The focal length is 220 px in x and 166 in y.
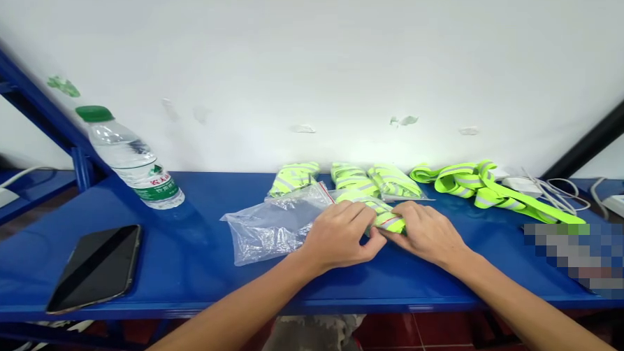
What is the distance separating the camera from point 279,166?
57.7 cm

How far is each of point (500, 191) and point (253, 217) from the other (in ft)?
1.613

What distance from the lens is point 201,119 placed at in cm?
51.8

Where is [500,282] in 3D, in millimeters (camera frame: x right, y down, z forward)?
(228, 171, 218)

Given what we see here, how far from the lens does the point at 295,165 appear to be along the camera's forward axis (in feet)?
1.711

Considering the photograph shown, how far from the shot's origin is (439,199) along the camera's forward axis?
0.489m

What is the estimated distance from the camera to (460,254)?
0.256 meters

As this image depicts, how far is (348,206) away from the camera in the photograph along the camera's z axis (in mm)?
282

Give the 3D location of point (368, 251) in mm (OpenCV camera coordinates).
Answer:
(71, 126, 254)

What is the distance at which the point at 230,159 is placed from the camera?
56.5cm

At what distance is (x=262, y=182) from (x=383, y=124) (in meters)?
0.371

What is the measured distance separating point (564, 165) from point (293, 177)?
688 mm

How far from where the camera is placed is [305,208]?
0.361m

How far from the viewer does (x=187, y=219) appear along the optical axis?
19.60 inches

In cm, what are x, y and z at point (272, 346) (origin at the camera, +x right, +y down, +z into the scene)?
(-6.6, 36.6, 30.7)
